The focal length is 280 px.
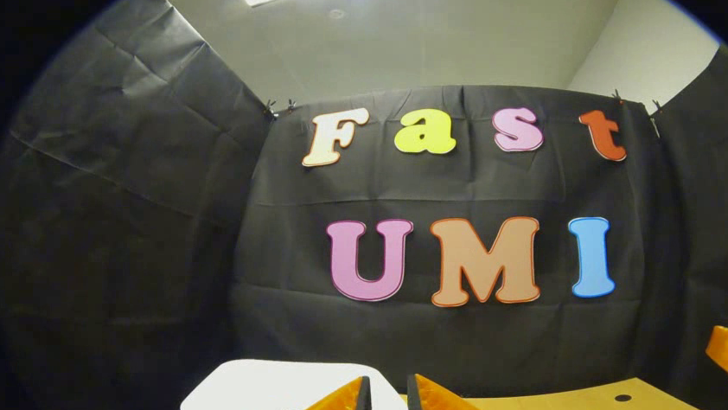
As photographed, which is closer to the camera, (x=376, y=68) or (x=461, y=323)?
(x=461, y=323)

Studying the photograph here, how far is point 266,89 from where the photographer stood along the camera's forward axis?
1.800 metres

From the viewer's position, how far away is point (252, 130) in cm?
103.5

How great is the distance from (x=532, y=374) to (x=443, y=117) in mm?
1026

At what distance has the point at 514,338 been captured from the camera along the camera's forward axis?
60.6 centimetres

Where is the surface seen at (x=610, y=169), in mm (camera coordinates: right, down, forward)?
(814, -183, 639)

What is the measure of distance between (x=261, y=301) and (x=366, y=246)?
1.552 ft

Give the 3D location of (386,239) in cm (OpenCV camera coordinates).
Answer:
(6.8, 12.0, 84.3)

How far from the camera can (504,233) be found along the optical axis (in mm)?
719

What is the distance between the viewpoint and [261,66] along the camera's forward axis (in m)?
1.579

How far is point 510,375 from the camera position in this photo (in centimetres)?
56.6

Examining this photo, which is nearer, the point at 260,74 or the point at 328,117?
the point at 328,117

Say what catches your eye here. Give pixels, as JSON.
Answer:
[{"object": "white bin", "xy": [271, 397]}]

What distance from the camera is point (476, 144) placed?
0.857 meters

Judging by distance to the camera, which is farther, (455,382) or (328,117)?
(328,117)

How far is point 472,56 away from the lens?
1400mm

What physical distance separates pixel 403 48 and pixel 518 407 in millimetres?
1973

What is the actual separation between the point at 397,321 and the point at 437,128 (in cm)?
74.8
